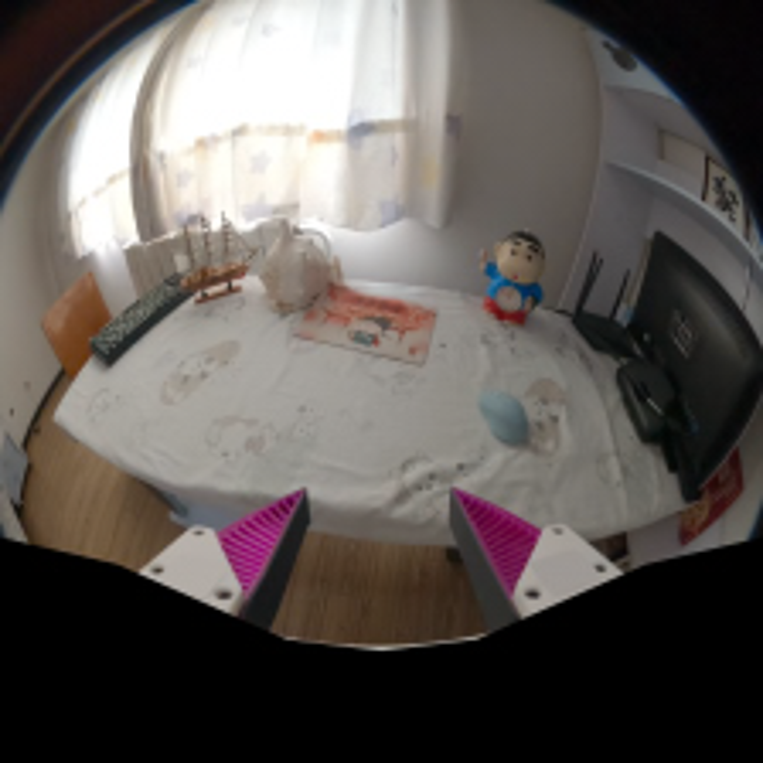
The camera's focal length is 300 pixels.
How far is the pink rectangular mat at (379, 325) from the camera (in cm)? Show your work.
Actual size ≈ 26.1 cm
Edge pixels: (312, 310), (431, 337)
Size in the image = sqrt((431 - 312)^2 + (337 - 310)^2) = 122 px
Depth = focal length * actual size / size in the image = 300 * 26.1 / 122 = 64.2 cm
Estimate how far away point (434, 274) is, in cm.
94.0
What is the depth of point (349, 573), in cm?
89.3
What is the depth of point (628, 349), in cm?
60.1
